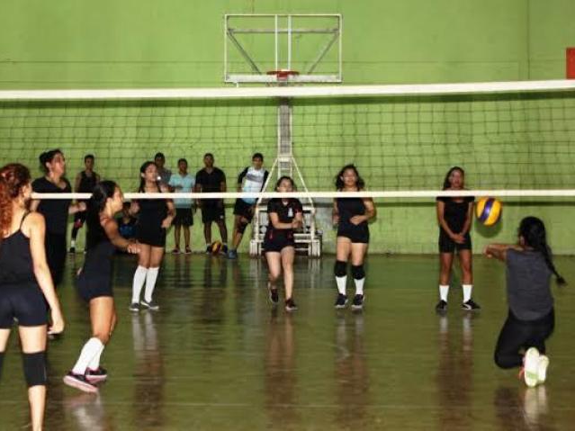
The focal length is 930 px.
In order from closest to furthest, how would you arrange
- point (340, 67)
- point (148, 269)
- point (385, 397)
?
point (385, 397)
point (148, 269)
point (340, 67)

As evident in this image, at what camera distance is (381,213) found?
1986cm

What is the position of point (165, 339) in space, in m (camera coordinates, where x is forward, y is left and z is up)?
(9.77, 1.28, -1.30)

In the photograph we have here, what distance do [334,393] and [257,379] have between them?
2.66ft

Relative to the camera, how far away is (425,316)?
11.4m

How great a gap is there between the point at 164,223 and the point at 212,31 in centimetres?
933

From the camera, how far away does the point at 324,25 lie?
1980cm

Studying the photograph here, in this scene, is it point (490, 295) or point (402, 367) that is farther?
point (490, 295)

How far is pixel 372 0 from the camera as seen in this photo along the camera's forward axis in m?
19.9

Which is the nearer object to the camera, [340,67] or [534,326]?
[534,326]

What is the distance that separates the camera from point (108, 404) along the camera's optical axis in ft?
23.0

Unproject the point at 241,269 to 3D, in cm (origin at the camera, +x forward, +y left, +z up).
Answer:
(1677, 83, -97)

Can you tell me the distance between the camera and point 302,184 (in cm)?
1866

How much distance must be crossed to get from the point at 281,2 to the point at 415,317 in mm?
10428

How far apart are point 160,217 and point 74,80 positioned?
937cm

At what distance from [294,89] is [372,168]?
988cm

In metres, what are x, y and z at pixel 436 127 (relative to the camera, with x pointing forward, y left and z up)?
(19.50, -3.12, 1.84)

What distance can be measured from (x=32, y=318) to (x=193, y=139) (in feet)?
47.2

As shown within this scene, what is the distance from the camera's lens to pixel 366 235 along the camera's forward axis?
12.0 metres

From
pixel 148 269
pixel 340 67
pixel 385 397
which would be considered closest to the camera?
pixel 385 397

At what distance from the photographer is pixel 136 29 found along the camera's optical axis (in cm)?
2003

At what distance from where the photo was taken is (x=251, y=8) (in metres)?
19.9

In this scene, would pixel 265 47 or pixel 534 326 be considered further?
pixel 265 47
